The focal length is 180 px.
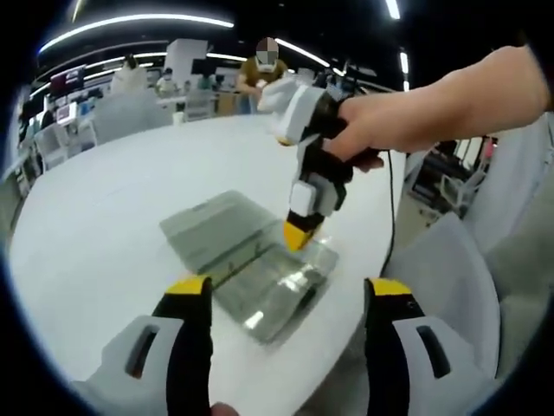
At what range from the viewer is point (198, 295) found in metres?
0.084

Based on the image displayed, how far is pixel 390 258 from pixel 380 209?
0.642ft

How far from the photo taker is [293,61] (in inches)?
138.75

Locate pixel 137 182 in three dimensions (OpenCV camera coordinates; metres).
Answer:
(-0.403, -0.052, 0.379)

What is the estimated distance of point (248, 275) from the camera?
25.2cm

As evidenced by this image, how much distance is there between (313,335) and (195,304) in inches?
7.22

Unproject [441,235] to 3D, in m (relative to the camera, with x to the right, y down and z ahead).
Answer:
(0.255, 0.055, 0.216)

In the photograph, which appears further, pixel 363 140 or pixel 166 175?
pixel 166 175

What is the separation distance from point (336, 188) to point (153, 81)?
167.33 inches

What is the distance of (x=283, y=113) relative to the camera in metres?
0.172

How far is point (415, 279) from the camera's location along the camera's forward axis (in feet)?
0.713

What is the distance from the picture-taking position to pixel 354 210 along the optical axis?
0.447 m

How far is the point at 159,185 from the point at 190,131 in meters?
0.546

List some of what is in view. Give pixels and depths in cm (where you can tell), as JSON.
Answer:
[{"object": "box", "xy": [251, 260], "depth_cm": 27.2}, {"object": "round white table", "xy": [95, 225]}]

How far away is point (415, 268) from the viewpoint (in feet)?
0.763

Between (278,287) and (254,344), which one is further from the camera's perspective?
(278,287)

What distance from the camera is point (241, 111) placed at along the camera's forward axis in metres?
1.463

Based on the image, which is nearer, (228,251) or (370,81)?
(228,251)
